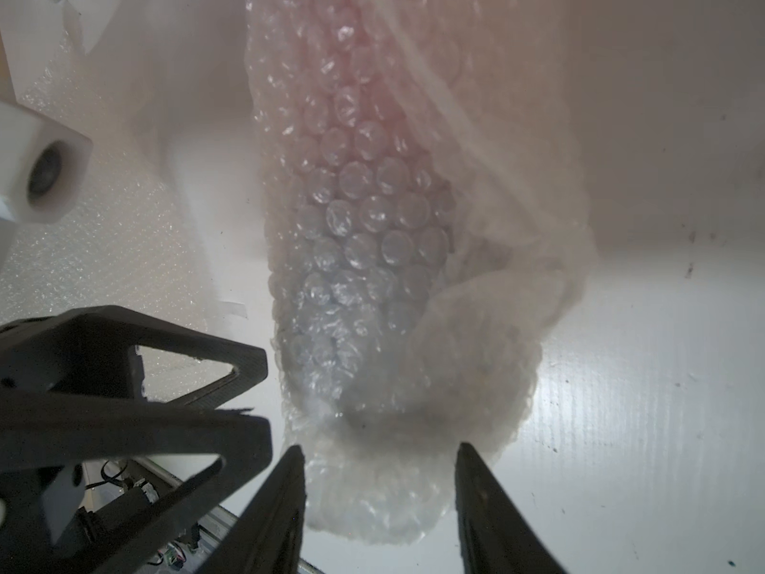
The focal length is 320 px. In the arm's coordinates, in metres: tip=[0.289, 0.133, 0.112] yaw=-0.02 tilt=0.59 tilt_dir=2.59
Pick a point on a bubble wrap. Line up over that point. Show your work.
Bubble wrap: at (114, 256)
Spot straight below the gripper: (461, 350)
Gap right in the picture ~ -0.392 m
Gap up in the picture ~ 0.030 m
Picture right, in the arm's axes = (cos(yaw), sin(yaw)) = (cos(-0.02), sin(-0.02)) = (1.000, -0.020)
Picture up, in the arm's axes = (-sin(yaw), cos(yaw)) = (0.020, 1.000)
Move = gap right * picture right + gap up * picture up = -0.392 * (1.000, -0.020) + 0.030 * (0.020, 1.000) = (-0.391, 0.038) m
Goal = tip + move = (0.289, 0.133) + (-0.391, 0.038) = (-0.102, 0.171) m
Distance to move = sqrt((-0.391)**2 + 0.038**2) = 0.393 m
Lined up to begin with (within 0.02 m)? 0.393 >= 0.02, so no
